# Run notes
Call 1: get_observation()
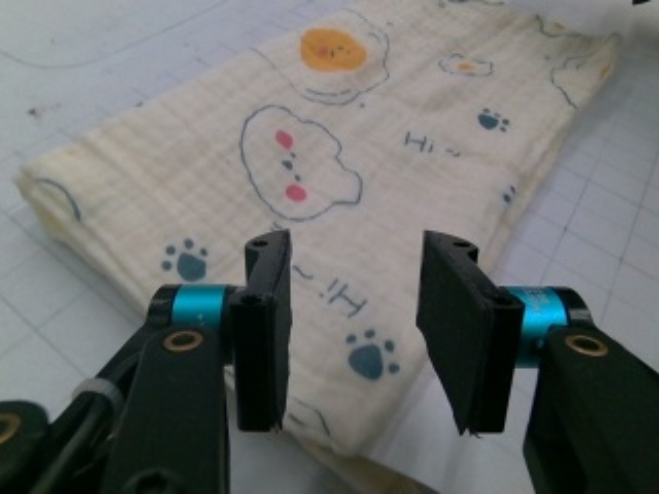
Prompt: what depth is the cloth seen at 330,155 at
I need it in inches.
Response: 7.6

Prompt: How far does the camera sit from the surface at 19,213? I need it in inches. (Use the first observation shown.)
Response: 5.9

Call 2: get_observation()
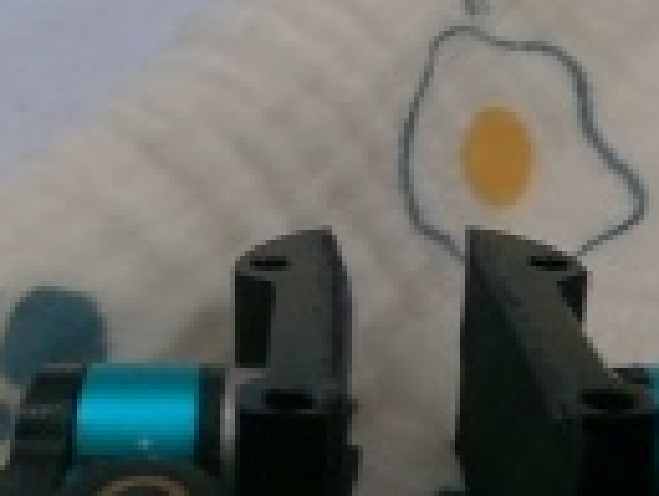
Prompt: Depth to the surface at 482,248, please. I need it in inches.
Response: 3.7

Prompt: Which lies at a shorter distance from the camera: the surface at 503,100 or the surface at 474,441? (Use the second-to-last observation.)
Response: surface at 474,441

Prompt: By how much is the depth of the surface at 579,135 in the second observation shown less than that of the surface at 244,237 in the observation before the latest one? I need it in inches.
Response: 1.6

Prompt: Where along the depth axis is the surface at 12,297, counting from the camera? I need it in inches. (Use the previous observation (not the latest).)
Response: 5.2

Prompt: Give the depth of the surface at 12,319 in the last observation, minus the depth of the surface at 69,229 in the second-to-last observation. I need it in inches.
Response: -1.8

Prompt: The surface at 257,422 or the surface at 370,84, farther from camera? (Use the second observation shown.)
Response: surface at 370,84

